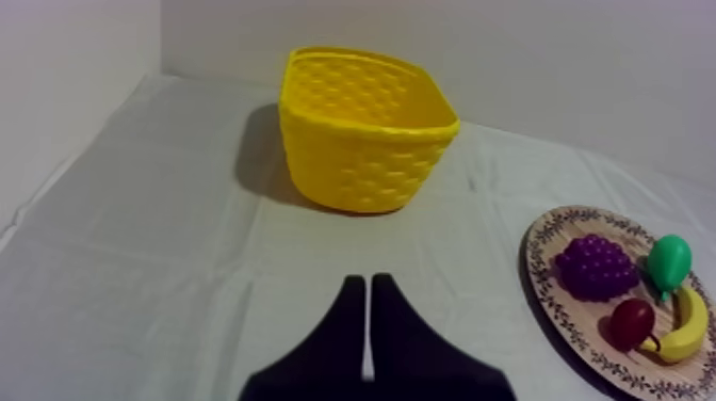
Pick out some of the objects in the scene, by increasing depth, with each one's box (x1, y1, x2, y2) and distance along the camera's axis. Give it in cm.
- round patterned plate: [525, 206, 716, 400]; 31.4 cm
- yellow banana: [639, 286, 709, 363]; 32.4 cm
- dark red plastic fruit: [609, 299, 655, 352]; 33.5 cm
- yellow plastic basket: [279, 47, 459, 213]; 37.2 cm
- purple grape bunch: [555, 234, 639, 302]; 38.2 cm
- green plastic fruit: [647, 235, 691, 302]; 41.1 cm

